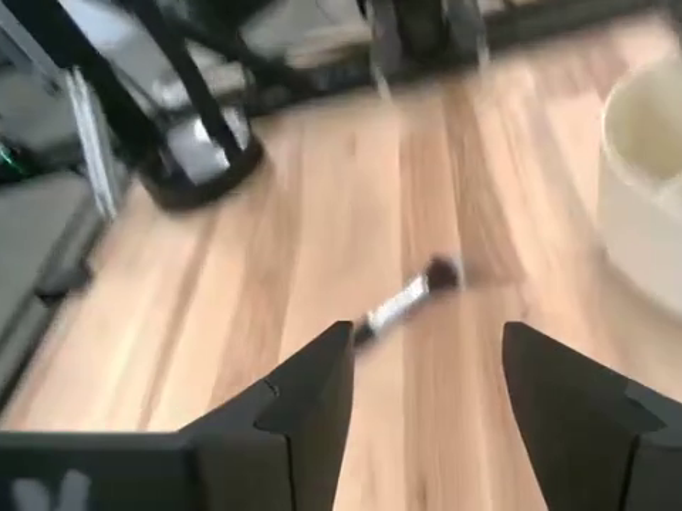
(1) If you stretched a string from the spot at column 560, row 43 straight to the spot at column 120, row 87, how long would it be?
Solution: 475 mm
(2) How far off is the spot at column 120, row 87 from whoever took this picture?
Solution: 537 mm
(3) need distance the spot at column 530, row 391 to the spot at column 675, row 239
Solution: 147 mm
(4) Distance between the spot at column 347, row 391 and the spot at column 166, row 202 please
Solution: 422 mm
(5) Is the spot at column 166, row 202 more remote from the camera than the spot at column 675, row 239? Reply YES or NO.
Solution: YES
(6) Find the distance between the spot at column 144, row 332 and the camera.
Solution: 378 mm
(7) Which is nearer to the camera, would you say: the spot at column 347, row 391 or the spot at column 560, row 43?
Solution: the spot at column 347, row 391
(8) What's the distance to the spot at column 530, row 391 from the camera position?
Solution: 85 mm
